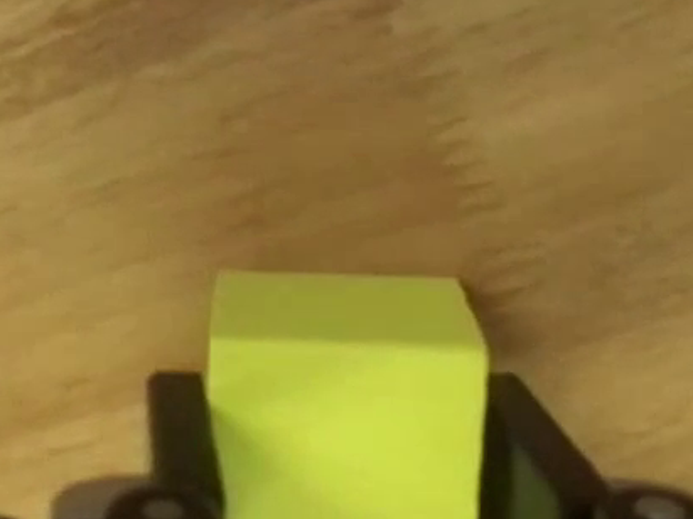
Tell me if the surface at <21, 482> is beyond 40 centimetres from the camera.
No.
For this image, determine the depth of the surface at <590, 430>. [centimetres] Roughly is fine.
Around 18 centimetres.
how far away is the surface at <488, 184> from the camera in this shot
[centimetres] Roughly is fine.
Around 18 centimetres.
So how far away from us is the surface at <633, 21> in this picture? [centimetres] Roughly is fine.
Around 18 centimetres.
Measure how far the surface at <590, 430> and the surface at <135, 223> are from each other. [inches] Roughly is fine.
Around 3 inches.
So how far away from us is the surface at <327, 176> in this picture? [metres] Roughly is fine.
Around 0.18 metres.
